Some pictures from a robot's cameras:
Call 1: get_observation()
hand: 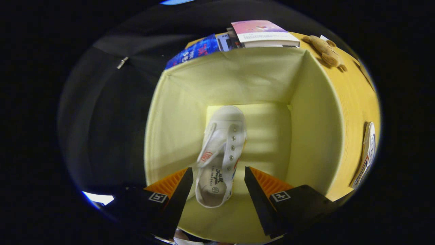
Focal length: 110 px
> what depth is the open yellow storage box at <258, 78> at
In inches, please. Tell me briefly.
Around 5.5 inches.
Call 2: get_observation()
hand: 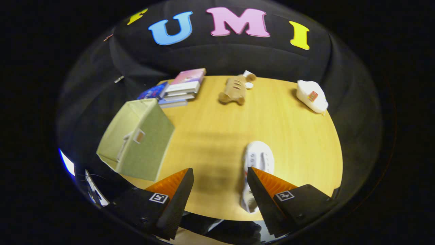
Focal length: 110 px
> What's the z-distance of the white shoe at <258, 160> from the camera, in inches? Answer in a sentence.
The white shoe at <258, 160> sits about 11.1 inches away.
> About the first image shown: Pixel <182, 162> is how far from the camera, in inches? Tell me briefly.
Roughly 6.9 inches.
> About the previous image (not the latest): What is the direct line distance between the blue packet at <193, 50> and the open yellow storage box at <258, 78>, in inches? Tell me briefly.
Looks like 12.5 inches.
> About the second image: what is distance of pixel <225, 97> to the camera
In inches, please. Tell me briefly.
About 17.6 inches from the camera.
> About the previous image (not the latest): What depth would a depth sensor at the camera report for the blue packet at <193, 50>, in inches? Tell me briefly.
11.8 inches, roughly.
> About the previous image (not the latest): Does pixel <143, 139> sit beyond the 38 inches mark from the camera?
no
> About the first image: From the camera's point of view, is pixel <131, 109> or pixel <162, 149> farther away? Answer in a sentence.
Pixel <131, 109> is further away.
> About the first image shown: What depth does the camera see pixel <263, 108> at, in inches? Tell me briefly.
8.8 inches from the camera.
